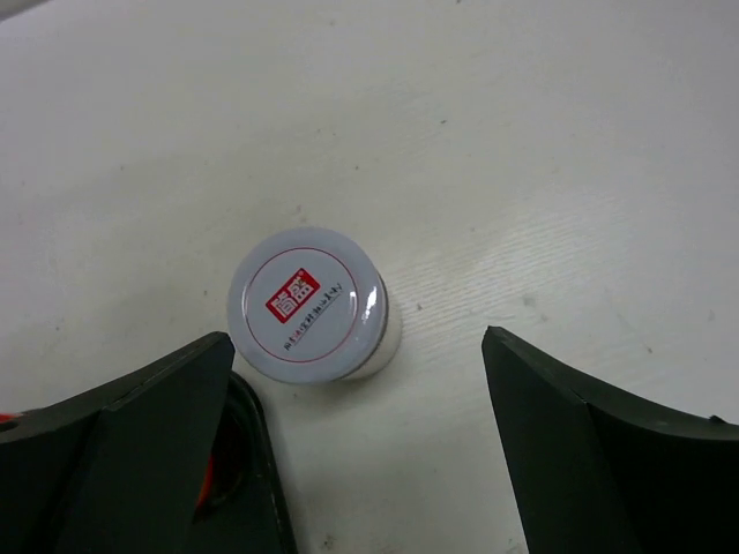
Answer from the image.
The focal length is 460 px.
distance from camera to the spot at column 509, row 352: 4.7 inches
distance from camera to the spot at column 477, row 323: 10.1 inches
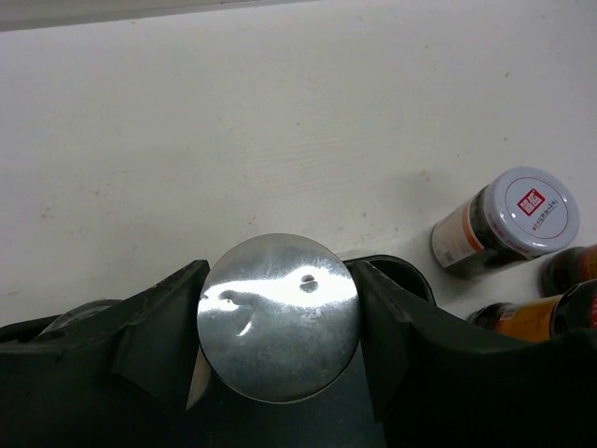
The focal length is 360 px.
distance from camera to the spot at column 580, row 133: 15.4 inches
distance from camera to the spot at column 467, row 72: 15.9 inches
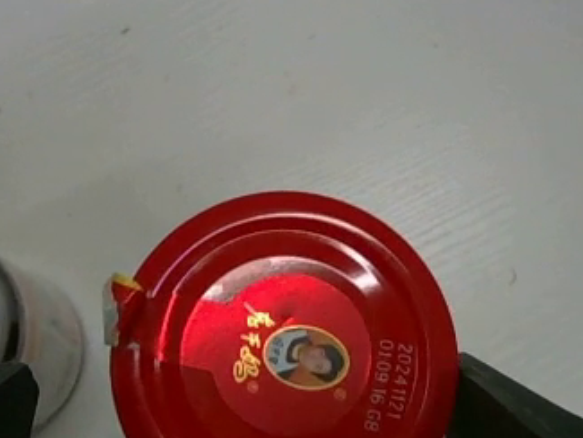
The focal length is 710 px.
distance from camera to the spot at column 52, row 36: 11.7 inches
distance from camera to the spot at column 539, row 162: 11.4 inches
